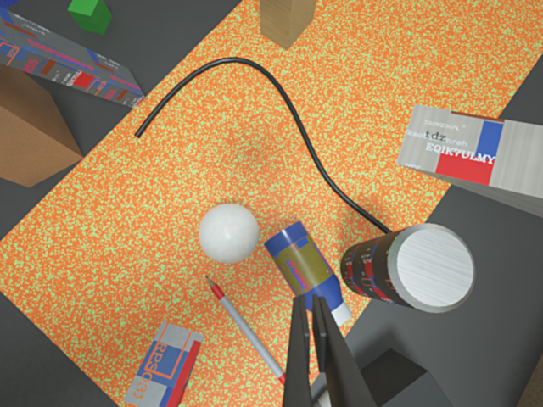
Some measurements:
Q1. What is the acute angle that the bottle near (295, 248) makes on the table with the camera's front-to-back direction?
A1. 35°

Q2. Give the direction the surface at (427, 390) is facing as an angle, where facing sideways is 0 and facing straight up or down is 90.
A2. 90°

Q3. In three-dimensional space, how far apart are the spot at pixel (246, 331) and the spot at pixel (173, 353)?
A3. 6.9 cm

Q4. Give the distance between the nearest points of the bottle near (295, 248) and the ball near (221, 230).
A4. 0.6 cm

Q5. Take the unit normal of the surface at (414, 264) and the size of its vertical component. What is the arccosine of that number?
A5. 0°

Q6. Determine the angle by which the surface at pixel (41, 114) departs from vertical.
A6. 0°

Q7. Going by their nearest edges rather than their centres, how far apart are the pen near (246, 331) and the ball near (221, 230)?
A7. 2.4 cm

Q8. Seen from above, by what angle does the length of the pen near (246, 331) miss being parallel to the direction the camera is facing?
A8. 43°

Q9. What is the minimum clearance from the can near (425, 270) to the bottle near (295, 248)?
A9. 0.7 cm

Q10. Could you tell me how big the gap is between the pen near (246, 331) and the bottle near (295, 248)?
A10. 5.3 cm

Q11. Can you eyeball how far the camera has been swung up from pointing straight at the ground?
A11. 13°

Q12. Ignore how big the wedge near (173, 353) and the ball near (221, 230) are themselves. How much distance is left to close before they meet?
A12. 7.4 cm

